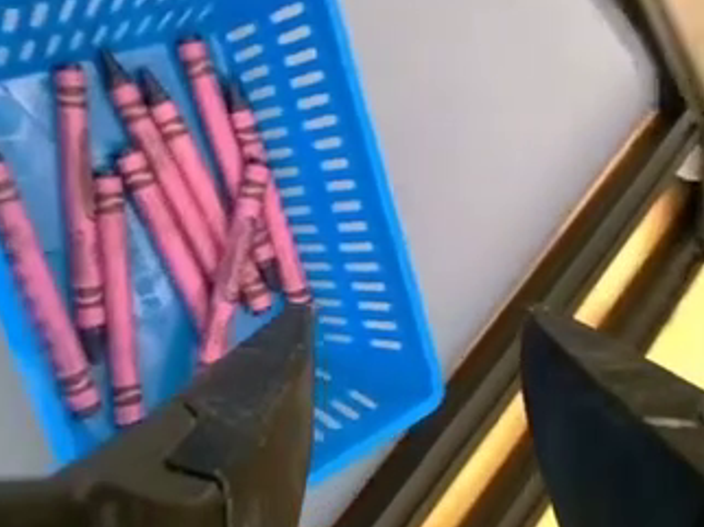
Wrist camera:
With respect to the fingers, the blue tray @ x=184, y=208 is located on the left.
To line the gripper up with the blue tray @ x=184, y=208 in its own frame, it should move 66mm left and 20mm down.
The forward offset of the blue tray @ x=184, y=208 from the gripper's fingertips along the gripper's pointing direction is 123mm.
